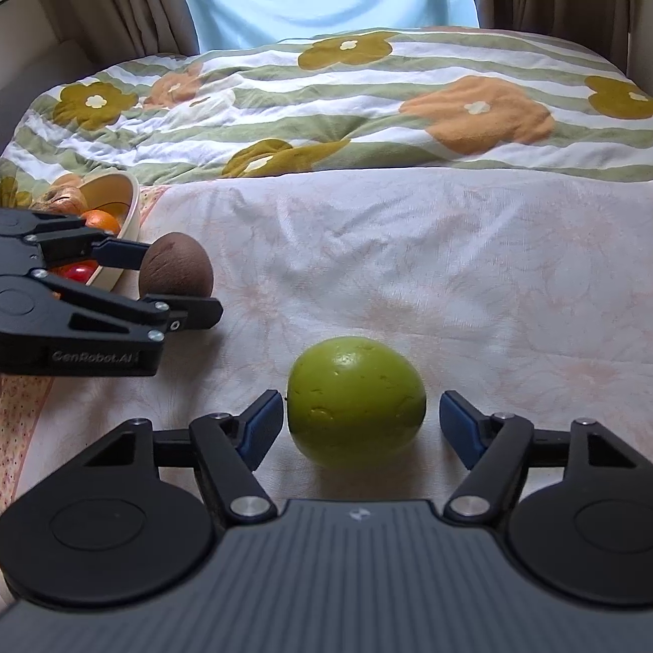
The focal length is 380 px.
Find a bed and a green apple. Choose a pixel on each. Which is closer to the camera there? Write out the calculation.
Bed: pixel (454, 101), depth ≈ 61.8 cm
Green apple: pixel (355, 400), depth ≈ 11.6 cm
Comparison: 11.6 < 61.8
Closer to the camera: green apple
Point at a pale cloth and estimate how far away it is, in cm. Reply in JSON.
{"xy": [454, 260], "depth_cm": 20.7}
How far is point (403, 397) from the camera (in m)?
0.121
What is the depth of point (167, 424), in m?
0.182
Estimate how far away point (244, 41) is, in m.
1.212
